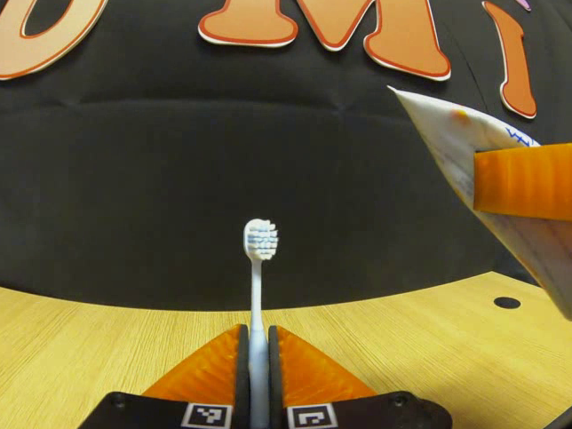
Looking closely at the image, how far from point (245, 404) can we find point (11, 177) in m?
0.19

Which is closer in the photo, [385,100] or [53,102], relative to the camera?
[53,102]

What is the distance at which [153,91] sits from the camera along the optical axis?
4.88 inches

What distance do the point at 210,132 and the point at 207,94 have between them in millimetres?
24

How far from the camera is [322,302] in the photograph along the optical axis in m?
0.19

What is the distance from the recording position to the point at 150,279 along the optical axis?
0.15 metres

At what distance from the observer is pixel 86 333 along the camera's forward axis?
119 mm

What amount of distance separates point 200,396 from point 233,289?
99 millimetres

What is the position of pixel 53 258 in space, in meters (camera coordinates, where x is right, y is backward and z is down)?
(-0.146, -0.135, 0.035)

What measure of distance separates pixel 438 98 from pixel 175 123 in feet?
0.58

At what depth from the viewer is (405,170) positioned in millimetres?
174

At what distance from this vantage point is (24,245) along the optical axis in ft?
0.42

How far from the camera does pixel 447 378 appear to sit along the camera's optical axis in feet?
0.33

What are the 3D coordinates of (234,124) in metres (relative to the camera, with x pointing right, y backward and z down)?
(-0.026, -0.140, -0.053)

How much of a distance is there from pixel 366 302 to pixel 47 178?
0.23 meters

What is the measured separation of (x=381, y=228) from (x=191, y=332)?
13.9 cm

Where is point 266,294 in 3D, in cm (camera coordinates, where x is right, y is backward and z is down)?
(-1.2, -17.5, 5.8)

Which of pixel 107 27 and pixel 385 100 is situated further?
pixel 385 100

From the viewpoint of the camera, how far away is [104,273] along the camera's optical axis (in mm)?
147

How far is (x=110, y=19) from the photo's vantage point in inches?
4.01
